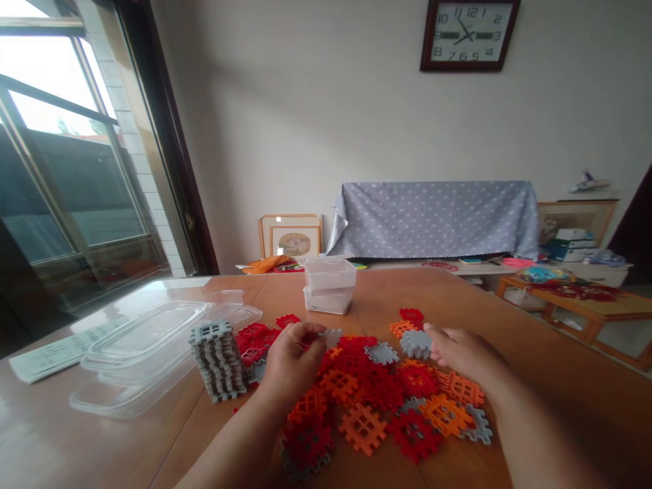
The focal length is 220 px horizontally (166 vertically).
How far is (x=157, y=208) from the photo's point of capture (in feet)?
4.82

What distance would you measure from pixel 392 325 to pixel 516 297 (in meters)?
1.87

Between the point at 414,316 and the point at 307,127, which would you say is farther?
the point at 307,127

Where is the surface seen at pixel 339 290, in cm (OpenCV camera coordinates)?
(3.5, 15.5, 54.1)

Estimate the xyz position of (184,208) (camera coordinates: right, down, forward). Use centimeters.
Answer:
(-88.6, -29.4, 139.2)

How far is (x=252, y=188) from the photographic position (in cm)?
161.4

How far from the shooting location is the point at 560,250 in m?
1.72

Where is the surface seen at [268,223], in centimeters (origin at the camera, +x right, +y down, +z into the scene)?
(-45.5, -22.1, 173.2)

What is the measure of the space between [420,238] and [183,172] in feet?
5.40

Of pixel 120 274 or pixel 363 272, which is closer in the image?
pixel 363 272

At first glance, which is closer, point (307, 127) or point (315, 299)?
point (315, 299)

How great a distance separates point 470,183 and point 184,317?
1.80m

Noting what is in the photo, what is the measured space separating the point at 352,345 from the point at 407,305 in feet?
0.89

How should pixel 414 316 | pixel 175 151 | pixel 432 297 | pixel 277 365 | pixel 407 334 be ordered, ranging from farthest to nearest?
pixel 175 151
pixel 432 297
pixel 414 316
pixel 407 334
pixel 277 365

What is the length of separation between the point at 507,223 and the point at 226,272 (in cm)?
218.6

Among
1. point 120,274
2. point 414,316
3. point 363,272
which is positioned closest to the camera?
point 414,316

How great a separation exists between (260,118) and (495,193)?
1.68 m

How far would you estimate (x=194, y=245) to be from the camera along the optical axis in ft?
4.92

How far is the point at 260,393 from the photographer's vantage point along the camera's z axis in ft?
0.83

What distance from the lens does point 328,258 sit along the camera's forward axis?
0.51 meters

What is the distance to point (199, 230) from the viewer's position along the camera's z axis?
1520 millimetres

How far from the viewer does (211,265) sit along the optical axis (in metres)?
1.66

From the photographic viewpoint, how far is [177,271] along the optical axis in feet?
5.43
